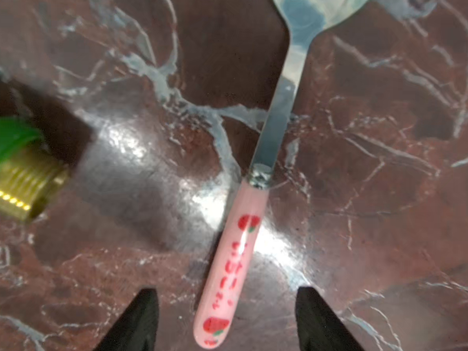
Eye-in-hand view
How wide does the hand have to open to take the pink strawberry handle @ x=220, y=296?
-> 0.5 in.
